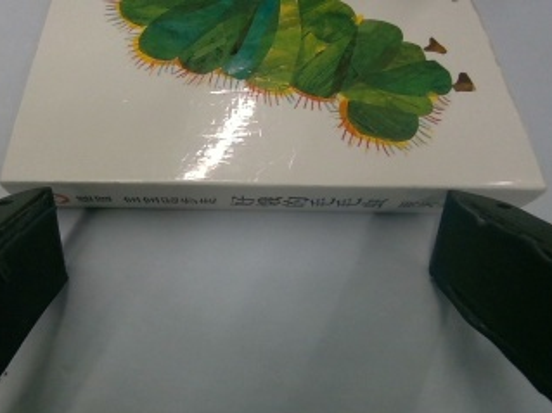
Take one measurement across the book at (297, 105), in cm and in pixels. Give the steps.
Real size ≈ 12.3 cm
Edge pixels: (21, 105), (513, 105)
Size in pixels = 513 − 21 = 492 px
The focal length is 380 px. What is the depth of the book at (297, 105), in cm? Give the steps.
Distance = focal length × real size / size in pixels = 380 × 12.3 / 492 = 9.5 cm
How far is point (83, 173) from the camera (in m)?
0.089
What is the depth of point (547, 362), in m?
0.061
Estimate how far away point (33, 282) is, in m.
0.073
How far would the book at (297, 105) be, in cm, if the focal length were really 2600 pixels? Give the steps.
Distance = focal length × real size / size in pixels = 2600 × 12.3 / 492 = 65.0 cm
